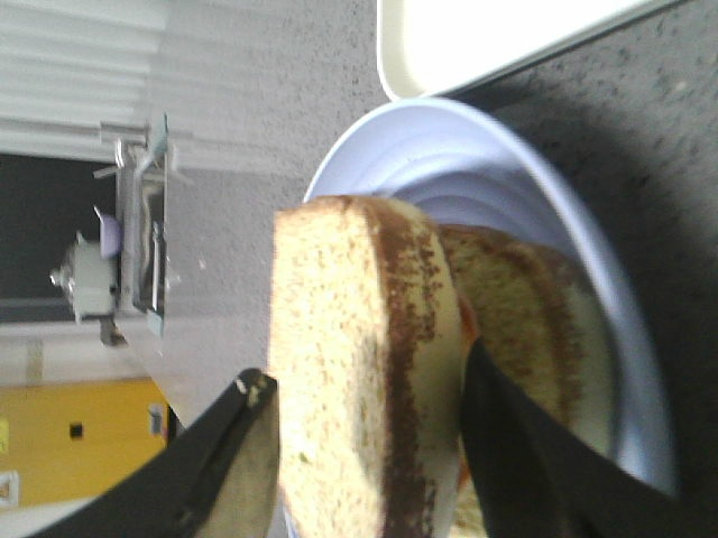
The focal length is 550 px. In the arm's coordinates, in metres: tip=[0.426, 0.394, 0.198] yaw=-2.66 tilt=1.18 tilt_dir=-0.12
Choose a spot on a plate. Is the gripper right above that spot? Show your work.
Plate: pixel (434, 154)
Going straight down, the gripper lands at: (379, 406)
Offset right in the picture ≈ -0.050 m (measured parallel to the ground, though from here the point appears right of the landing spot)
Offset up in the picture ≈ 0.083 m
Picture right, in the arm's axes = (cos(yaw), sin(yaw)) = (cos(-2.66), sin(-2.66)) = (-0.886, -0.463)
Picture up, in the arm's axes = (-sin(yaw), cos(yaw)) = (0.463, -0.886)
Move = offset right * picture right + offset up * picture up = -0.050 * (-0.886, -0.463) + 0.083 * (0.463, -0.886) = (0.083, -0.050) m
Target = tip + move = (0.426, 0.394) + (0.083, -0.050) = (0.509, 0.344) m
Length of the move = sqrt(0.083^2 + (-0.050)^2) = 0.097 m
Lined up (within 0.02 m)? 0.097 >= 0.02, so no
